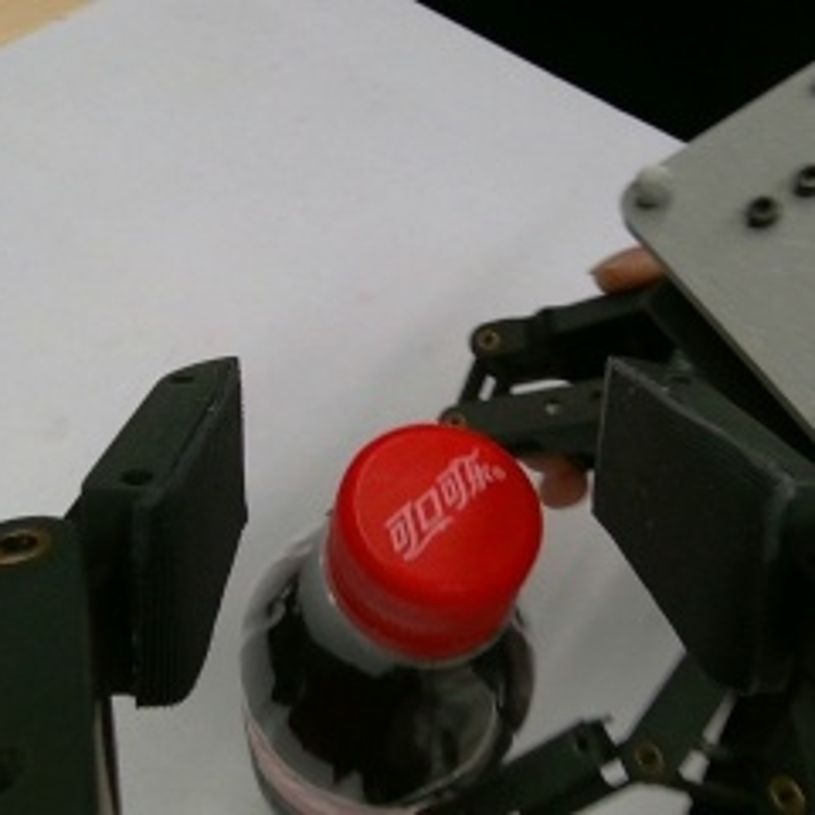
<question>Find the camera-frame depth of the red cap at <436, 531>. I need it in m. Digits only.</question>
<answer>0.108</answer>
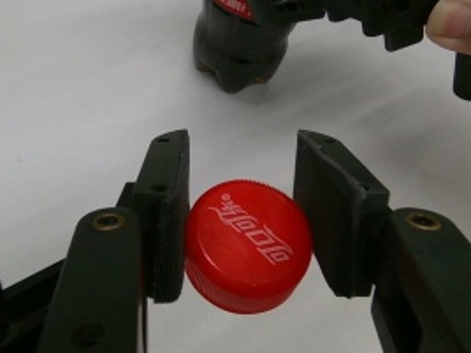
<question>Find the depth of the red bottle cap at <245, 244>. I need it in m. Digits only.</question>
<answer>0.078</answer>
